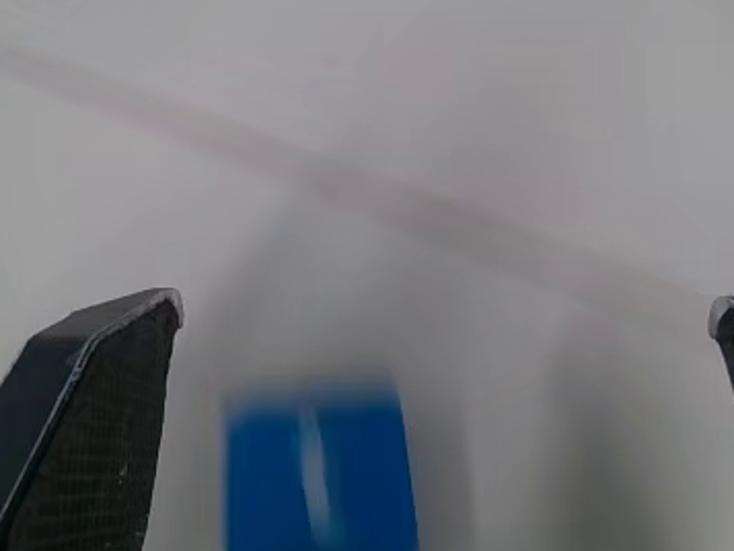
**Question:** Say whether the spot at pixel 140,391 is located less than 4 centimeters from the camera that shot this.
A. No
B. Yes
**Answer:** A. No

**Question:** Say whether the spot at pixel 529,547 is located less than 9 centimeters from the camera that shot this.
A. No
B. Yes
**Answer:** A. No

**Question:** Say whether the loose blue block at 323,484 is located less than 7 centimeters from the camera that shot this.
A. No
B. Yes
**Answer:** A. No

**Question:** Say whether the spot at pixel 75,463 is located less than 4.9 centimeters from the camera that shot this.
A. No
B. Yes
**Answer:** A. No

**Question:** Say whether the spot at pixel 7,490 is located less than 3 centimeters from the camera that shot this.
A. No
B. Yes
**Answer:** A. No

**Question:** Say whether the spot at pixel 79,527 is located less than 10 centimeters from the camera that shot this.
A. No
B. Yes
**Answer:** B. Yes

